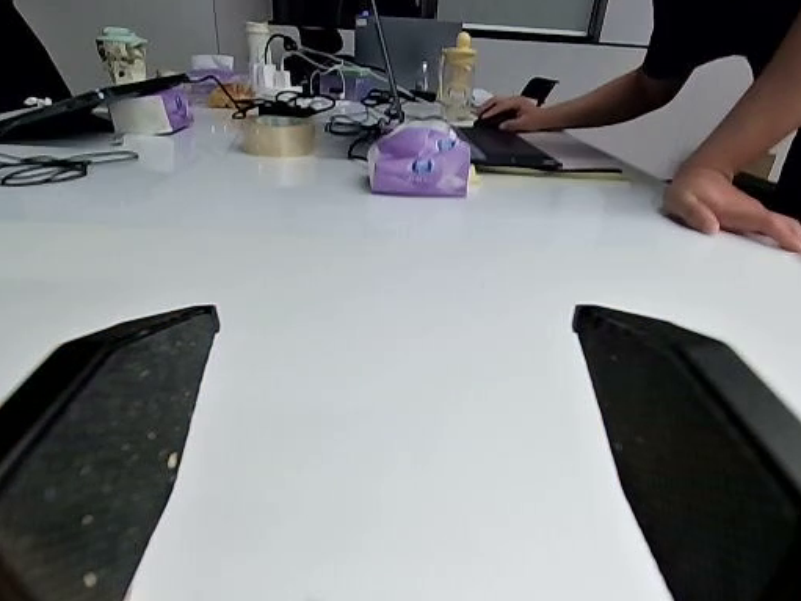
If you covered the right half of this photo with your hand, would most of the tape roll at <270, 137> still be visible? yes
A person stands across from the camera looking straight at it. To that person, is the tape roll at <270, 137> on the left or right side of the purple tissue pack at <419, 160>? right
